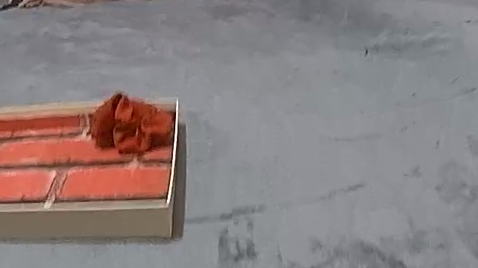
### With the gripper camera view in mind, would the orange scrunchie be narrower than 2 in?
No

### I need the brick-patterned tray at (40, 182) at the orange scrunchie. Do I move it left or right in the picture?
Right

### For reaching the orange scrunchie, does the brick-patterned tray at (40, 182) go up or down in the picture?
Up

